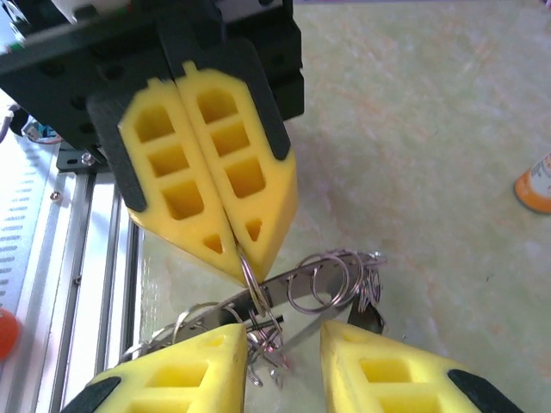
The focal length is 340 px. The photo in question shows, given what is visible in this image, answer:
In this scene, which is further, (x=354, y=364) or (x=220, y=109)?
(x=220, y=109)

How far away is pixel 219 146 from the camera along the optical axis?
0.10 metres

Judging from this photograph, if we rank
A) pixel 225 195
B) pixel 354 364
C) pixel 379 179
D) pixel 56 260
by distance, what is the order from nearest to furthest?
pixel 354 364 < pixel 225 195 < pixel 56 260 < pixel 379 179

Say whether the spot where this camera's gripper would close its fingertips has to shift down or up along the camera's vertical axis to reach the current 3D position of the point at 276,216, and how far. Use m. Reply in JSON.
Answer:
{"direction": "up", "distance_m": 0.034}

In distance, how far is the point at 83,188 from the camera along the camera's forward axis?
35.2 cm

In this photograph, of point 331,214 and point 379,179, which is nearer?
point 331,214

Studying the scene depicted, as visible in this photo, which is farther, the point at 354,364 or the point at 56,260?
the point at 56,260

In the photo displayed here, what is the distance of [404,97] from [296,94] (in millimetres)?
356

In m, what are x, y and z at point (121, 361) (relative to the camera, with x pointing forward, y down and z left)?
(0.267, 0.125, 0.126)

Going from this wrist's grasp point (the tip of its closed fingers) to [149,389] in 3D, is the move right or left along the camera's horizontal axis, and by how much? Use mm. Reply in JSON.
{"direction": "left", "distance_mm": 25}

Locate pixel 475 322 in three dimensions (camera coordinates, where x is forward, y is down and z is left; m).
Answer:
(0.304, 0.106, -0.181)

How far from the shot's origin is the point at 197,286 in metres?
0.30

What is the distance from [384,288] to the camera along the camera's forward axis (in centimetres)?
31.6

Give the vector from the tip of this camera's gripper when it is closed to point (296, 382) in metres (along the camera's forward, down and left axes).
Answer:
(0.177, 0.106, -0.013)

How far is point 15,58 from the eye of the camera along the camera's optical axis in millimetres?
101

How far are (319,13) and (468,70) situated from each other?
0.25 metres

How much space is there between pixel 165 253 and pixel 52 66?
234 millimetres

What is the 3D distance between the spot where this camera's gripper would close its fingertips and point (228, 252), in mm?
28

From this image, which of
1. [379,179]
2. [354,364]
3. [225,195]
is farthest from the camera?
[379,179]

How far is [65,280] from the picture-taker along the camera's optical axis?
0.992ft

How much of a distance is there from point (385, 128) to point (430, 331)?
246 mm

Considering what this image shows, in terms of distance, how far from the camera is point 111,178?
1.182 ft

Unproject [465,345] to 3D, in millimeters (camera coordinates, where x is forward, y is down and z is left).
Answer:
(293, 122, -166)

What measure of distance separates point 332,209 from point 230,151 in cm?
26.5

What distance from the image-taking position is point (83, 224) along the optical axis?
1.092 feet

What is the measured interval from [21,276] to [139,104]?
29.3 cm

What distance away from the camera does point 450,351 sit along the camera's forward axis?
0.952 feet
